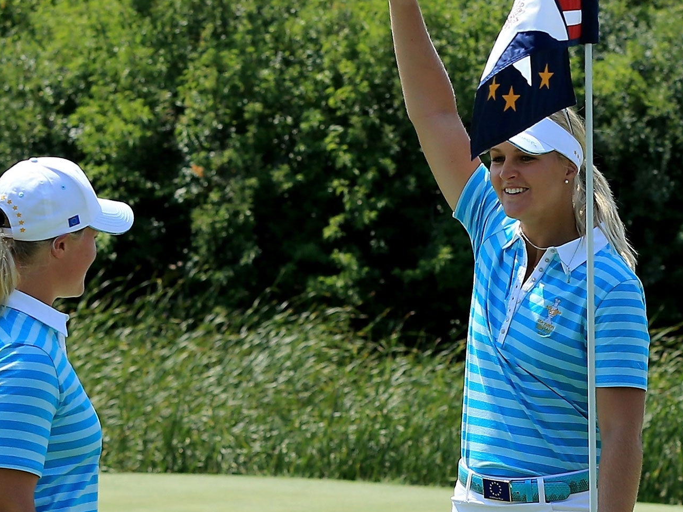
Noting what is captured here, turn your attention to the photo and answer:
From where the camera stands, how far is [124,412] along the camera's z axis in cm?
2358

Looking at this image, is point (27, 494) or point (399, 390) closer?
point (27, 494)

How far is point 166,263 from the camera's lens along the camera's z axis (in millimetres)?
38697

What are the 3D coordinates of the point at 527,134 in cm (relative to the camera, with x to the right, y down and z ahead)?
(40, -26, 646)

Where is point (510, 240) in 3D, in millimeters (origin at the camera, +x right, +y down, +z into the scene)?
(377, -35, 6704)

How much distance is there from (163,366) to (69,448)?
20.1m

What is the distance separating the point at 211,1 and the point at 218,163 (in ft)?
8.83

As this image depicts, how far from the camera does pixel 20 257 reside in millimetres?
5697

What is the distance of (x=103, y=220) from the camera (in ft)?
19.5

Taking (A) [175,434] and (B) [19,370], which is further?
(A) [175,434]

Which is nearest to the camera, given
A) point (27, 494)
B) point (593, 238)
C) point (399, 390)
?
point (27, 494)

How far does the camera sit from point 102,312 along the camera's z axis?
100 ft

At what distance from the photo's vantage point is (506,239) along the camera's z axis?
6.73m

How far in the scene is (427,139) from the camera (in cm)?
728

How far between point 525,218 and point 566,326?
33 centimetres

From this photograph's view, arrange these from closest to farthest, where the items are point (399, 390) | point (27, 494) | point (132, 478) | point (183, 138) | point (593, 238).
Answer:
point (27, 494)
point (593, 238)
point (132, 478)
point (399, 390)
point (183, 138)

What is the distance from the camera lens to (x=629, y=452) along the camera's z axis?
602 cm

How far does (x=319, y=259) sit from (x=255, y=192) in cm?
117

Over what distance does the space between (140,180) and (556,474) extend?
1247 inches

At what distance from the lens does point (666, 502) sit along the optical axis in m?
20.6

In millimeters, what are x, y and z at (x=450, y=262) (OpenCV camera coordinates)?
(1363, 79, 37516)

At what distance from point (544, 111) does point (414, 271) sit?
31.2 metres

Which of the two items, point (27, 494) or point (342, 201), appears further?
point (342, 201)
